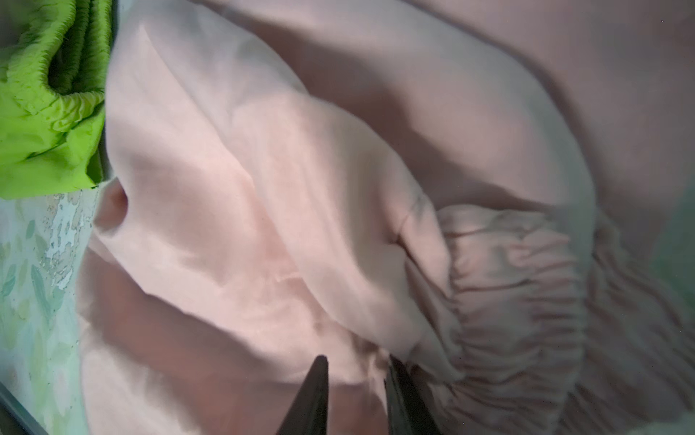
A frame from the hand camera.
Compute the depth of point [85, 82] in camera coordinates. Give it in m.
0.192m
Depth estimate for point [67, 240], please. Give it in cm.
24.1cm
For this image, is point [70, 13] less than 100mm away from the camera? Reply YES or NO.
NO
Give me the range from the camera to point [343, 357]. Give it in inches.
4.2in
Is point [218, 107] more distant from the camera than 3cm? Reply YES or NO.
YES
